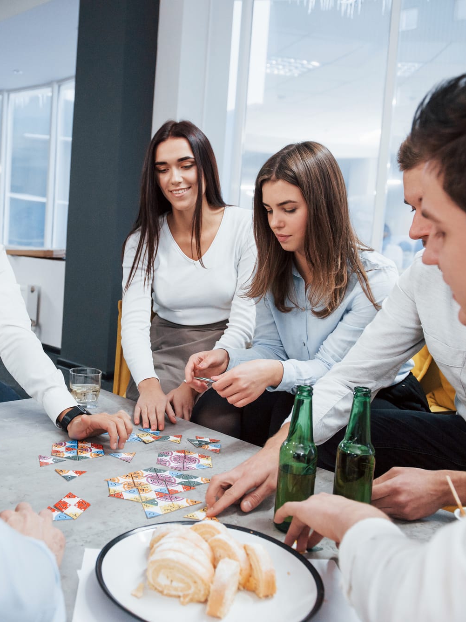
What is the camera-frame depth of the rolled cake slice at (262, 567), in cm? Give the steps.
Edges: (259, 544), (259, 597)
Physical size parallel to the image plane ≈ 7.4 cm
Apparent size = 597 - 544 = 53 px
Focal length ≈ 630 px
Depth = focal length × physical size / apparent size = 630 × 7.4 / 53 = 88.0 cm
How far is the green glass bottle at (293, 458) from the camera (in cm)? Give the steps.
Edges: (300, 385), (286, 531)
Physical size parallel to the image plane ≈ 25.9 cm
Apparent size = √((300 - 286)² + (531 - 385)²) = 147 px
Depth = focal length × physical size / apparent size = 630 × 25.9 / 147 = 111.0 cm
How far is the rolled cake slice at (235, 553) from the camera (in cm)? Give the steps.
Edges: (208, 539), (250, 575)
Physical size parallel to the image plane ≈ 7.7 cm
Apparent size = √((250 - 208)² + (575 - 539)²) = 55 px
Depth = focal length × physical size / apparent size = 630 × 7.7 / 55 = 88.2 cm
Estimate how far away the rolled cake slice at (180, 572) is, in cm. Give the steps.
Edges: (182, 536), (182, 604)
Physical size parallel to the image plane ≈ 9.2 cm
Apparent size = 604 - 536 = 68 px
Depth = focal length × physical size / apparent size = 630 × 9.2 / 68 = 85.2 cm
